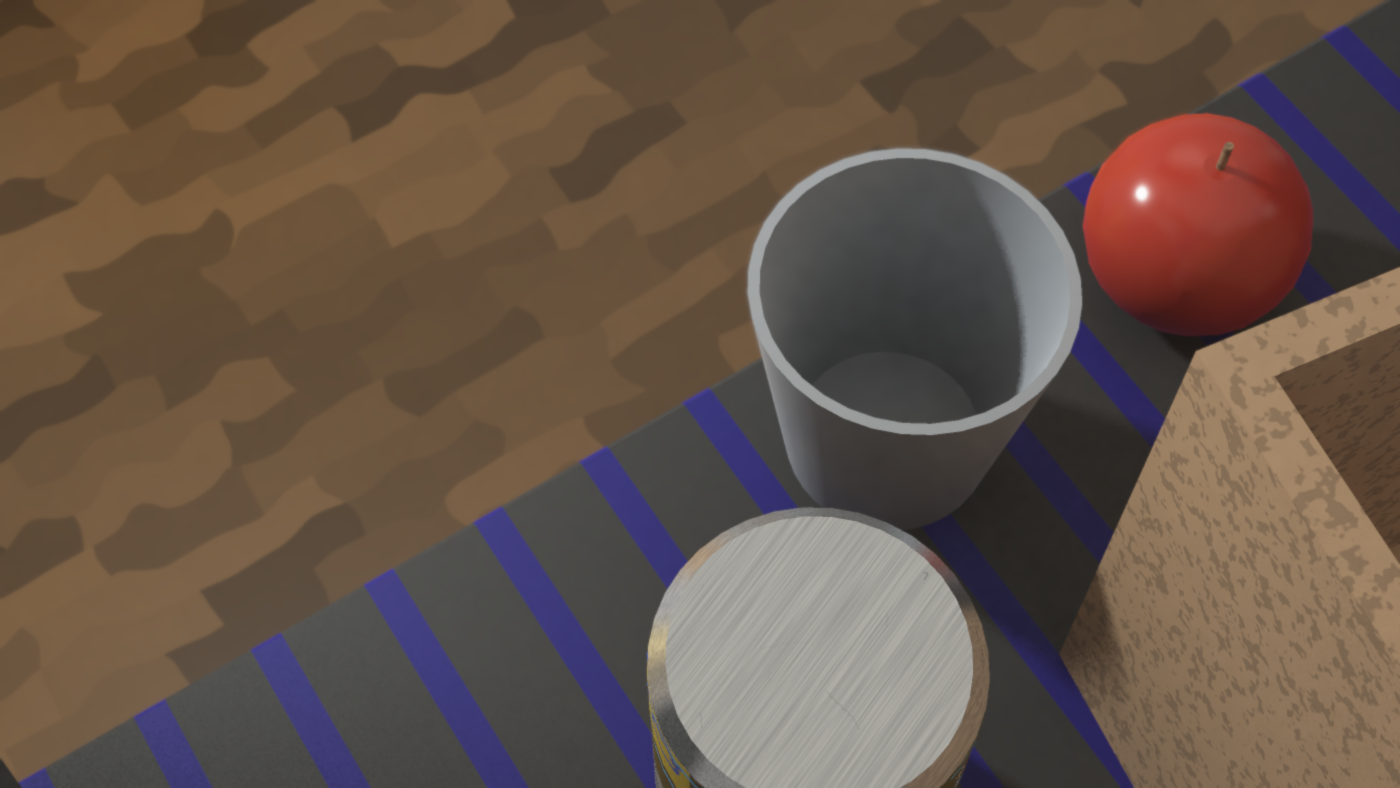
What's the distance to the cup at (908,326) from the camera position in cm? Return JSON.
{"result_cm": 56.4}
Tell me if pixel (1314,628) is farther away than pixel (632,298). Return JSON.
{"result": false}
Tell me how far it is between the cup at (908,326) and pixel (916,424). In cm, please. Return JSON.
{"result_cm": 9.6}
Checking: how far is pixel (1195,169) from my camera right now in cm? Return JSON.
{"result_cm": 53.9}
